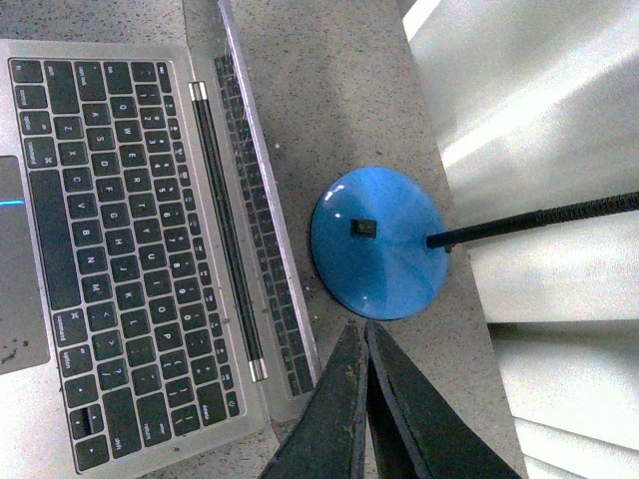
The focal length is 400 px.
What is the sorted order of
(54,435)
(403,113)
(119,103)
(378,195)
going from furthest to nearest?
(403,113) > (378,195) > (119,103) > (54,435)

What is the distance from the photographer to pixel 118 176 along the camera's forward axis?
0.277m

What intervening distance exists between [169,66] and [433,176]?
262mm

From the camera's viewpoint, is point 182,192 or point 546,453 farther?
point 546,453

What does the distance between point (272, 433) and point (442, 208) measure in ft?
0.856

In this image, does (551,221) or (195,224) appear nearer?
(551,221)

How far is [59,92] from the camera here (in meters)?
0.273

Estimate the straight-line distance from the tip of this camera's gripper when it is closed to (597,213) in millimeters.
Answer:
196

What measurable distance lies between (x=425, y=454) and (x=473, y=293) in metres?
0.360

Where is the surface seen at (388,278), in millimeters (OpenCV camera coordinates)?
(58, 29, 335)

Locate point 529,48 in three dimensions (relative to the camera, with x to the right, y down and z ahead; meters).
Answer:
(0.187, -0.175, 0.351)

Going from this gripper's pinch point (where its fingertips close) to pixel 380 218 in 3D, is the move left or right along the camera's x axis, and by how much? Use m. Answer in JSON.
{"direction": "right", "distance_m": 0.043}

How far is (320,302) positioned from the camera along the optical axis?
32.5 cm

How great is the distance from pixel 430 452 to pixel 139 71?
326mm

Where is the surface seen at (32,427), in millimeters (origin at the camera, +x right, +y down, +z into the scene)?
(-168, 108, 231)

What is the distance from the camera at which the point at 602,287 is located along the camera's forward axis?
0.931 feet

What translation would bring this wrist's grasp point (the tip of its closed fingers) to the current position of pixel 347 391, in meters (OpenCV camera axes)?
(-0.003, 0.004, -0.028)

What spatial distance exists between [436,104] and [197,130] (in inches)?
10.82

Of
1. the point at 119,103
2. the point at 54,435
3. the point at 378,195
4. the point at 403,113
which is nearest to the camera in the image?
the point at 54,435

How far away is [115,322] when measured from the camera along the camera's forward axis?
0.258m

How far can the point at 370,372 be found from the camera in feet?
0.286

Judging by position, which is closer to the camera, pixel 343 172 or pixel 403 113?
pixel 343 172

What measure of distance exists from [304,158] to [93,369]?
224mm

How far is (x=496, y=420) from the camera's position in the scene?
14.69 inches

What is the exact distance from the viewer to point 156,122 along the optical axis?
29.5cm

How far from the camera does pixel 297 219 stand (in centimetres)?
33.2

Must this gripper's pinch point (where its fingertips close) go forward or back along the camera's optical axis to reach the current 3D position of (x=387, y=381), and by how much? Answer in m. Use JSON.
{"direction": "back", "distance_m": 0.023}
